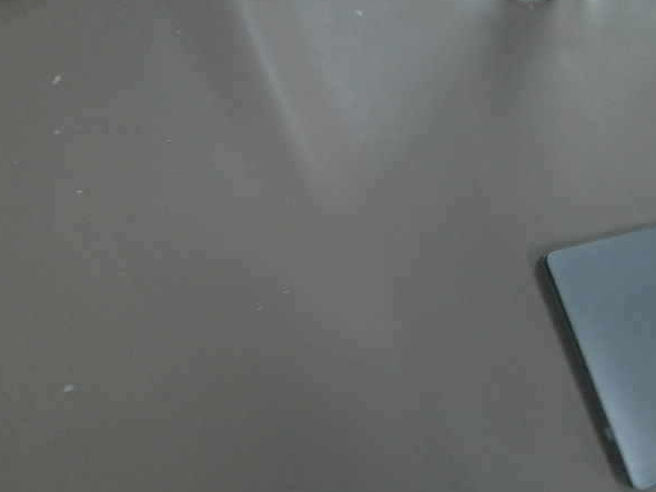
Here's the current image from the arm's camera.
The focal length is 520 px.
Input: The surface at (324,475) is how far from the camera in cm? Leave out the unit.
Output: 35.4
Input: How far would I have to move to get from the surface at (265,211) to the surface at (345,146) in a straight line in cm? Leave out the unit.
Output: 9.5
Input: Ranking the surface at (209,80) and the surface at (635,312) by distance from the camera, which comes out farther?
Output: surface at (635,312)
